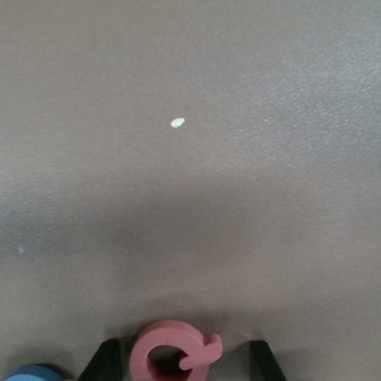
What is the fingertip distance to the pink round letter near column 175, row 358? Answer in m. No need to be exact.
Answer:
0.01
